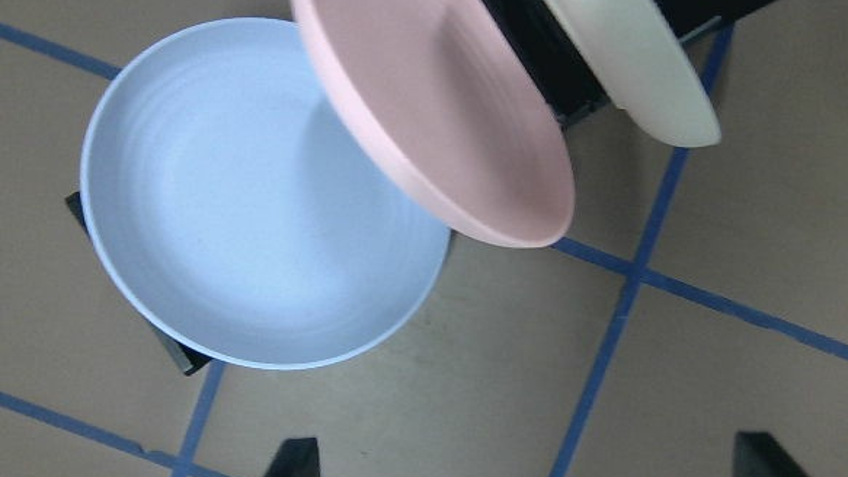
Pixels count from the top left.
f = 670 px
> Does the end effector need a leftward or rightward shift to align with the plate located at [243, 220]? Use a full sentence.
In this image, the plate located at [243, 220] sits on the gripper's left.
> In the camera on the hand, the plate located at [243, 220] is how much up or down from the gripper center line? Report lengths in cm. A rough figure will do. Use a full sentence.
Seen from the wrist camera, the plate located at [243, 220] sits off the gripper axis vertically, at 2 cm up.
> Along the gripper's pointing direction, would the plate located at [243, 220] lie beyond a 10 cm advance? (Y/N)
Y
